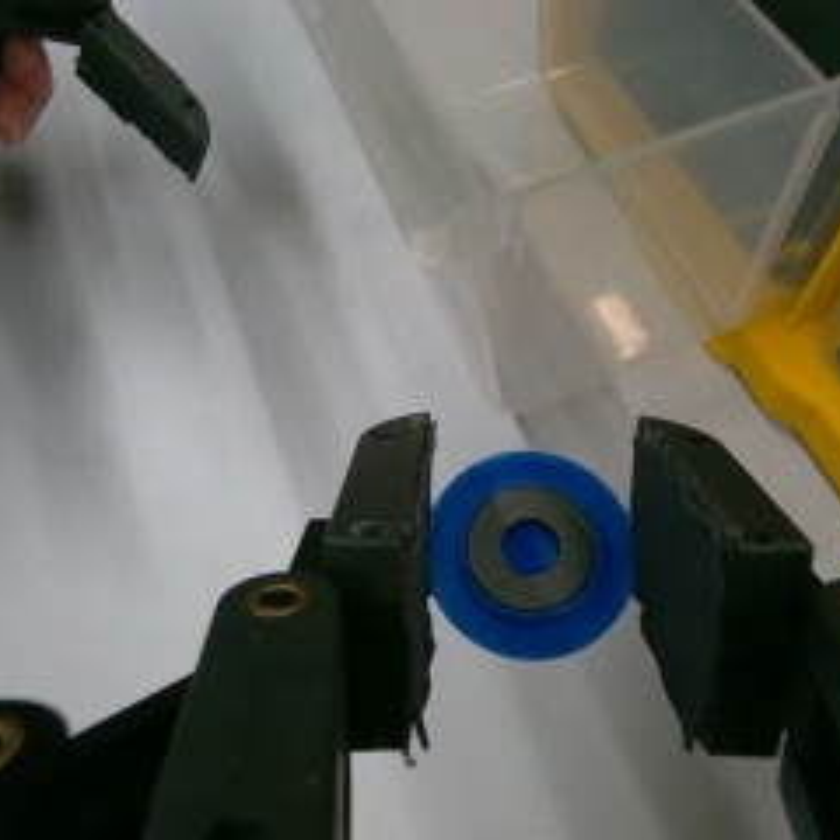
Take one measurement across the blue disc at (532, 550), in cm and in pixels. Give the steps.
True span ≈ 2.3 cm
Endpoints: (532, 453), (532, 659)
Span in the image = 659 − 453 = 206 px
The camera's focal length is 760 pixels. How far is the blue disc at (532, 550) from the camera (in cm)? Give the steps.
Distance = focal length × true span ÷ span in the image = 760 × 2.3 ÷ 206 = 8.5 cm
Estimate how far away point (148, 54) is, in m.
0.197
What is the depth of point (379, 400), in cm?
22.7
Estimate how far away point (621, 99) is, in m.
0.227
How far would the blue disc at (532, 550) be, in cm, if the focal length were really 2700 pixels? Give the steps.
Distance = focal length × true span ÷ span in the image = 2700 × 2.3 ÷ 206 = 30.1 cm
